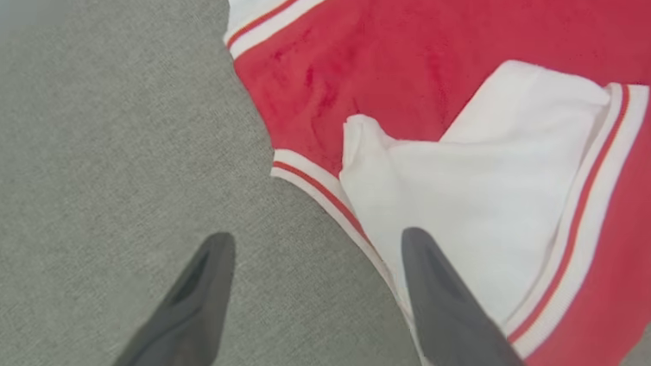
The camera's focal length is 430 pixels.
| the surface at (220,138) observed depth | 24.1 cm. |
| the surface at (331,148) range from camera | 22.4 cm. |
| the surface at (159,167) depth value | 24.4 cm. |
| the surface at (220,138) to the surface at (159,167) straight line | 3.9 cm. |
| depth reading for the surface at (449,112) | 21.9 cm. |
